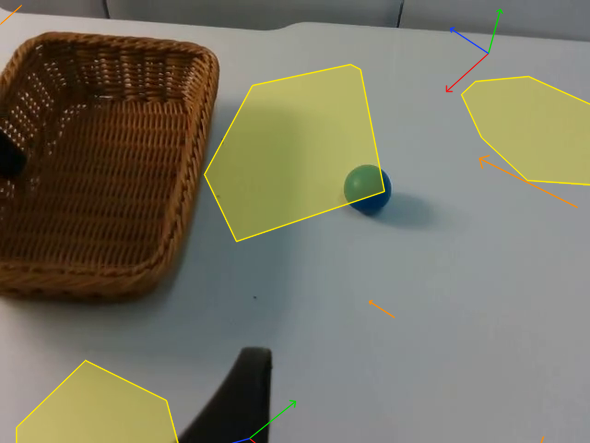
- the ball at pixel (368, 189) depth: 487 mm.
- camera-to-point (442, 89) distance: 620 mm.
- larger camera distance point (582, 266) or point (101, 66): Point (101, 66).
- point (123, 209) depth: 486 mm.
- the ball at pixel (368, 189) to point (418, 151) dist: 100 mm.
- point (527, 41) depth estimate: 684 mm.
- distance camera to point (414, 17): 721 mm.
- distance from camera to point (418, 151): 557 mm.
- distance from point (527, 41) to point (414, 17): 141 mm.
